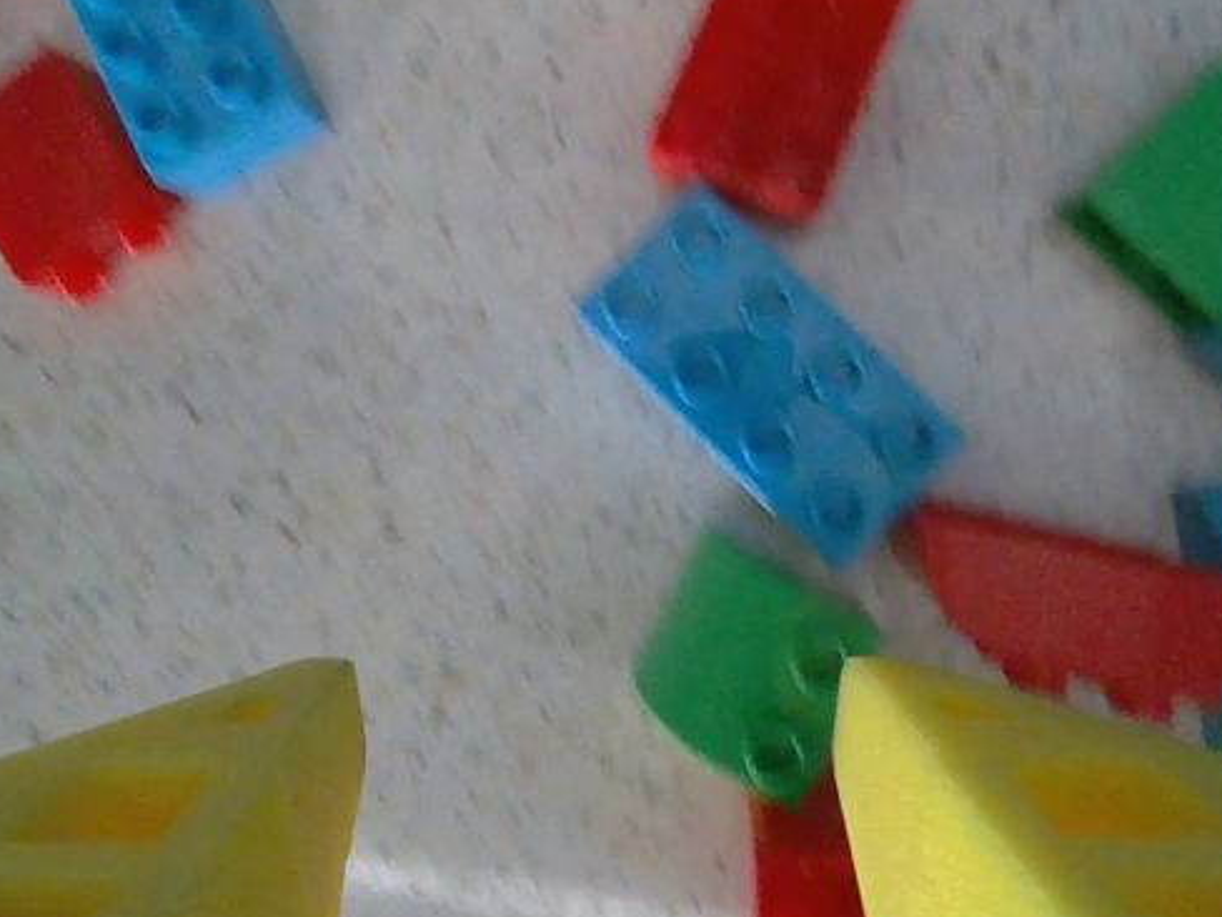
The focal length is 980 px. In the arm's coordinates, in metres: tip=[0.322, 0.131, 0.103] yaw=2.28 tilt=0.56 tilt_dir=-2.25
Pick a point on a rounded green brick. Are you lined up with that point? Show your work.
Rounded green brick: pixel (752, 667)
Going straight down, the gripper lands at: (650, 571)
Offset right in the image ≈ 0.017 m
Offset up in the image ≈ -0.011 m
Image right, in the arm's axes = (cos(yaw), sin(yaw)) = (cos(2.28), sin(2.28)) = (-0.651, 0.759)
Image up, in the arm's axes = (-sin(yaw), cos(yaw)) = (-0.759, -0.651)
Move = offset right × image right + offset up × image up = 0.017 × (-0.651, 0.759) + (-0.011) × (-0.759, -0.651) = (-0.003, 0.020) m
Goal = tip + move = (0.322, 0.131) + (-0.003, 0.020) = (0.319, 0.151) m
Length of the move = √((-0.003)² + 0.020²) = 0.02022 m
Lined up (within 0.02 m)? 0.02022 ≥ 0.02, so no
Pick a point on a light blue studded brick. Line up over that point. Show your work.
Light blue studded brick: pixel (767, 372)
Going straight down, the gripper lands at: (650, 571)
Offset right in the image ≈ 0.021 m
Offset up in the image ≈ 0.036 m
Image right, in the arm's axes = (cos(yaw), sin(yaw)) = (cos(2.28), sin(2.28)) = (-0.651, 0.759)
Image up, in the arm's axes = (-sin(yaw), cos(yaw)) = (-0.759, -0.651)
Move = offset right × image right + offset up × image up = 0.021 × (-0.651, 0.759) + 0.036 × (-0.759, -0.651) = (-0.041, -0.007) m
Goal = tip + move = (0.322, 0.131) + (-0.041, -0.007) = (0.281, 0.124) m
Length of the move = √((-0.041)² + (-0.007)²) = 0.042 m
Lined up before moving (within 0.02 m)? 0.042 ≥ 0.02, so no
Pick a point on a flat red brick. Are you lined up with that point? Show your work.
Flat red brick: pixel (785, 61)
Going straight down, the gripper lands at: (650, 571)
Offset right in the image ≈ 0.025 m
Offset up in the image ≈ 0.089 m
Image right, in the arm's axes = (cos(yaw), sin(yaw)) = (cos(2.28), sin(2.28)) = (-0.651, 0.759)
Image up, in the arm's axes = (-sin(yaw), cos(yaw)) = (-0.759, -0.651)
Move = offset right × image right + offset up × image up = 0.025 × (-0.651, 0.759) + 0.089 × (-0.759, -0.651) = (-0.084, -0.039) m
Goal = tip + move = (0.322, 0.131) + (-0.084, -0.039) = (0.238, 0.092) m
Length of the move = √((-0.084)² + (-0.039)²) = 0.093 m
Lined up (within 0.02 m)? 0.093 ≥ 0.02, so no
